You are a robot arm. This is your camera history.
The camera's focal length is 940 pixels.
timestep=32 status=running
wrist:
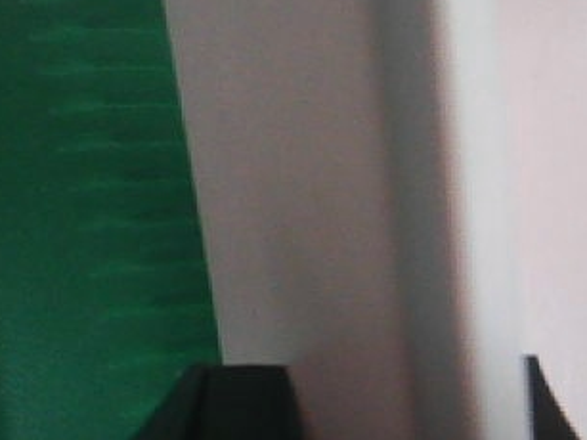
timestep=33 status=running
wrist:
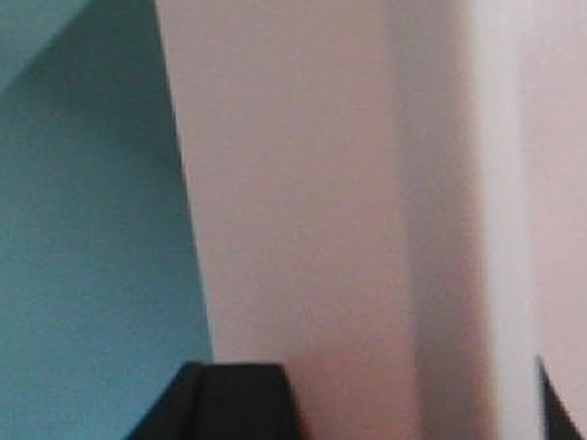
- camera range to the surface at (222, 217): 129mm
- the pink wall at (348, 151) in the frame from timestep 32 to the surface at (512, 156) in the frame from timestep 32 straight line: 98mm
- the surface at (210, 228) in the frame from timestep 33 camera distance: 134mm
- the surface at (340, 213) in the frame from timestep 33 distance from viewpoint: 96mm
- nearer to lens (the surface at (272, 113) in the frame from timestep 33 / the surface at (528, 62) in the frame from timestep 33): the surface at (272, 113) in the frame from timestep 33
